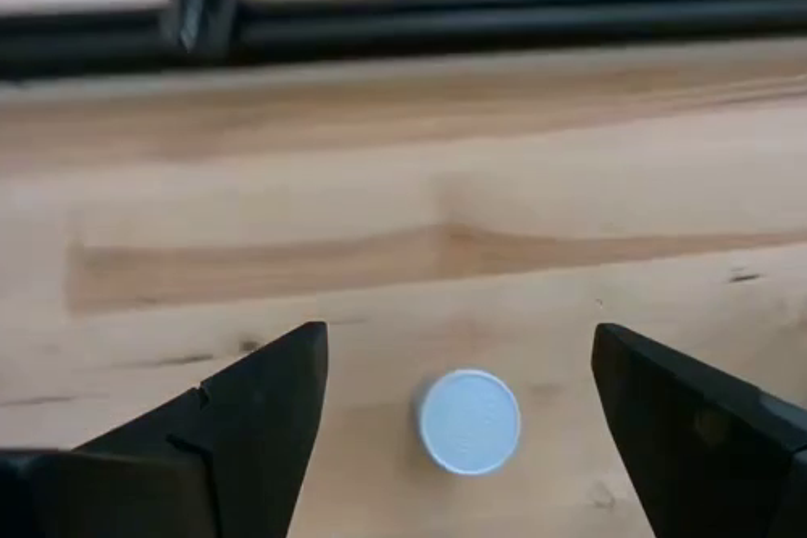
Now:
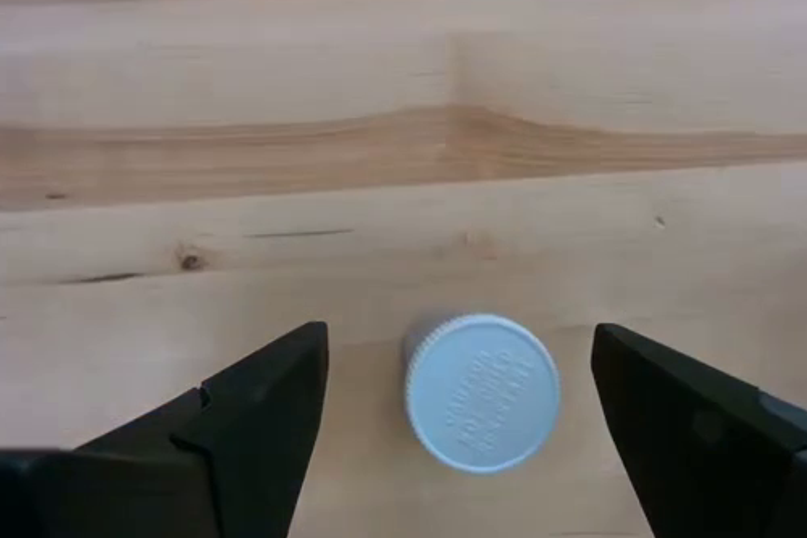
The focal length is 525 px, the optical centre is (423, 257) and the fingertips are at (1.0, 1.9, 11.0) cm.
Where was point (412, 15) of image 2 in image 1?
[413, 162]
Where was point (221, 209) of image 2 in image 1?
[272, 306]
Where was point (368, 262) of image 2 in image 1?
[382, 342]
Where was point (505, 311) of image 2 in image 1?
[486, 369]
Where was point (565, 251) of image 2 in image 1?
[530, 327]
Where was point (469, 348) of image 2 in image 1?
[461, 392]
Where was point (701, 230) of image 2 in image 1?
[631, 308]
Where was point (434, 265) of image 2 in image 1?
[431, 343]
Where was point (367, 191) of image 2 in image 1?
[379, 289]
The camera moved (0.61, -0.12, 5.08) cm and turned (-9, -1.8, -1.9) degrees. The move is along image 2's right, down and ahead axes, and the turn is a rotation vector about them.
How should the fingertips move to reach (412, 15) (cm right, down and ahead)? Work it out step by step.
Same point in image 1: (413, 162)
Lens distortion: small
Corrected for the turn = (413, 162) rotated by (9, 1.8, 1.9) degrees = (434, 74)
Disparity in y = 74 - 15 = 59 px
Pixels from centre = 74 - 257 = -183 px
Depth = (focal length · move down - pixels from centre · move ahead) / disparity = (525 · (-0.12) - (-183) · 5.08) / 59 = (-63 - (-929.64)) / 59 = 866.64 / 59 = 14.7 cm
Right of the camera = (x - centre x) · depth / focal length = (412 - 423) · 14.7 / 525 = -0.3 cm
Down from the camera = (y - centre y) · depth / focal length = (15 - 257) · 14.7 / 525 = -6.8 cm
Offset = (right, down, depth) - fingertips = (-0.3, -6.8, 14.7) - (1.0, 1.9, 11.0) = (-1.3, -8.7, 3.7) cm
Between the fingers? no
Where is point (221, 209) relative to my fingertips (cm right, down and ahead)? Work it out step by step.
Same point in image 1: (272, 306)
Lens distortion: small
Corrected for the turn = (272, 306) rotated by (9, 1.8, 1.9) degrees = (290, 219)
Disparity in x = 290 - 221 = 69 px
Pixels from centre = 290 - 423 = -133 px
Depth = (focal length · move right - pixels from centre · move ahead) / disparity = (525 · 0.61 - (-133) · 5.08) / 69 = (320.25 - (-675.64)) / 69 = 995.89 / 69 = 14.4 cm
Right of the camera = (x - centre x) · depth / focal length = (221 - 423) · 14.4 / 525 = -5.5 cm
Down from the camera = (y - centre y) · depth / focal length = (209 - 257) · 14.4 / 525 = -1.3 cm
Offset = (right, down, depth) - fingertips = (-5.5, -1.3, 14.4) - (1.0, 1.9, 11.0) = (-6.5, -3.2, 3.4) cm
Between the fingers? no
